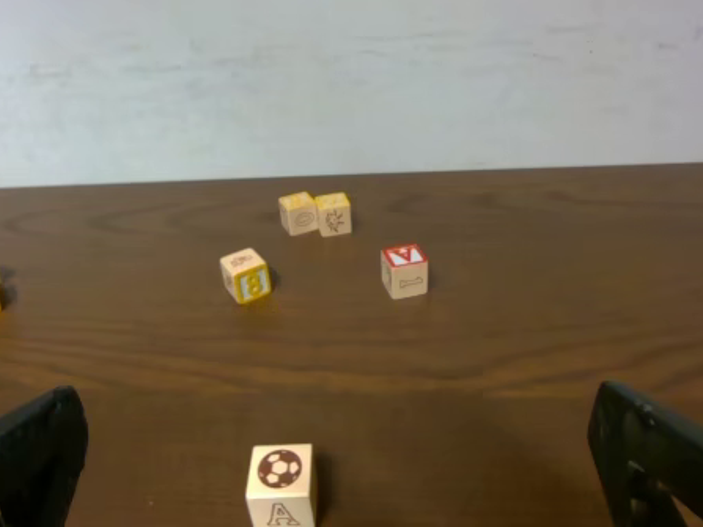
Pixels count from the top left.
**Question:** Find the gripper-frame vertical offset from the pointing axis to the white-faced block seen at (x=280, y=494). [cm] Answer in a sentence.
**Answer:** The up/down offset of the white-faced block seen at (x=280, y=494) from the tool axis, in the gripper frame, is 13 centimetres down.

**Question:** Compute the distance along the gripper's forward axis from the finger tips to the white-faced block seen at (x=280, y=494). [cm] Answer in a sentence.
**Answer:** Projected onto the approach axis, the distance from the fingertips to the white-faced block seen at (x=280, y=494) comes to 9 centimetres.

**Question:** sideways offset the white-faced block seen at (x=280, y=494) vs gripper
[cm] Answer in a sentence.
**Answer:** I need to move sideways to line up with the white-faced block seen at (x=280, y=494), and the move is 2 centimetres left.

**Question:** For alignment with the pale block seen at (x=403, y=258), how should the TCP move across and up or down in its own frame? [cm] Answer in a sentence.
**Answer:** To line the gripper up with the pale block seen at (x=403, y=258) in its own frame, it should move 6 centimetres right and 10 centimetres down.

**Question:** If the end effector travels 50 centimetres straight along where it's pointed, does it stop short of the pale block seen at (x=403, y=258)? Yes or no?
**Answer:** No

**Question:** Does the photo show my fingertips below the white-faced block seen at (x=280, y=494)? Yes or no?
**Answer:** No.

